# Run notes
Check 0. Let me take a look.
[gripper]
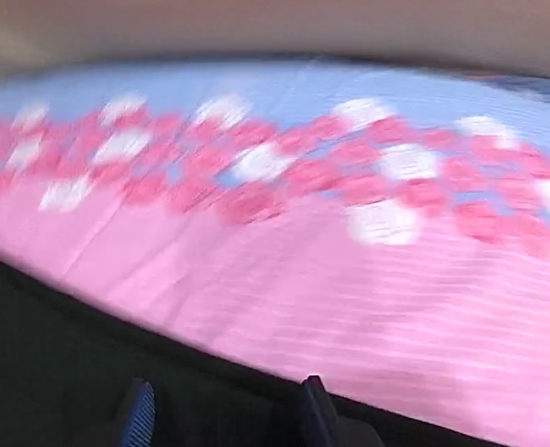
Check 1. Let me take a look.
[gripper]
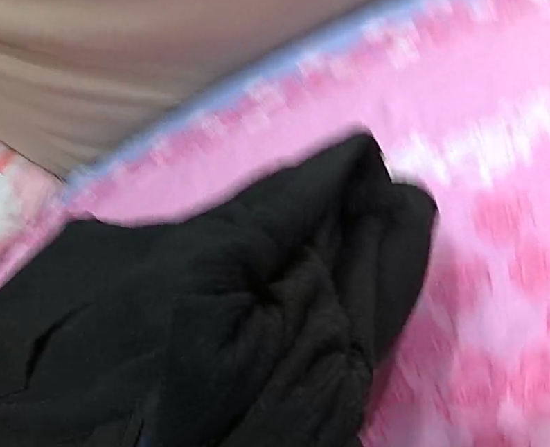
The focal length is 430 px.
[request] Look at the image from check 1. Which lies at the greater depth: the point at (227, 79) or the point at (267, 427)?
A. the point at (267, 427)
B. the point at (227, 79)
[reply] B.
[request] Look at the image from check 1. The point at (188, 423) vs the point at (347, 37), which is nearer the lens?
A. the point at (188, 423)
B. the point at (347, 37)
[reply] A.
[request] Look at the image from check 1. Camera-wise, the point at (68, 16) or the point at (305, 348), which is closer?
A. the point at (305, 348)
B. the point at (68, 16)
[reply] A.
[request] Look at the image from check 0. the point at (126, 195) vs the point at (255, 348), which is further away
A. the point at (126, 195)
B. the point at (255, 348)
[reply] A.
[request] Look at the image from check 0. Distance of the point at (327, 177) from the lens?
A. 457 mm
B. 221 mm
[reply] B.
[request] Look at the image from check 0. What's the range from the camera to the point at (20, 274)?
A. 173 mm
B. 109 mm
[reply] A.
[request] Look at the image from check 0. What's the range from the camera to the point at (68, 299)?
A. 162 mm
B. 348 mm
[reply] A.
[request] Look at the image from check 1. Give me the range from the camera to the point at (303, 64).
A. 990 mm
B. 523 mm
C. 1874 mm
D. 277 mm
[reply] B.
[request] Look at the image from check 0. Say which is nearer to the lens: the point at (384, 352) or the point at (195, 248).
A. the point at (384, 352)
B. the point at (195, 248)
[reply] A.
